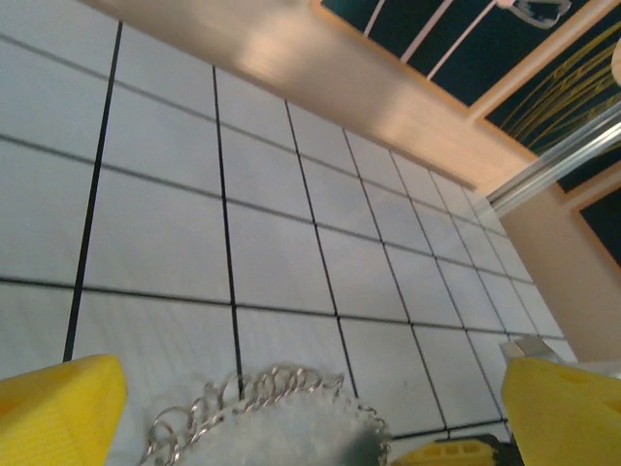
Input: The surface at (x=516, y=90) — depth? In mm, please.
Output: 598
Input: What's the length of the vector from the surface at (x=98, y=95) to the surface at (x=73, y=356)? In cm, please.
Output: 21.6
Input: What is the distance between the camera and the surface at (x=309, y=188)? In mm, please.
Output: 419
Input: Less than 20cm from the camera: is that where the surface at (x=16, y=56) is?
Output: No
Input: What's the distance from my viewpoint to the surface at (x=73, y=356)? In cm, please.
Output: 20.1
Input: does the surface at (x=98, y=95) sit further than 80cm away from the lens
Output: No
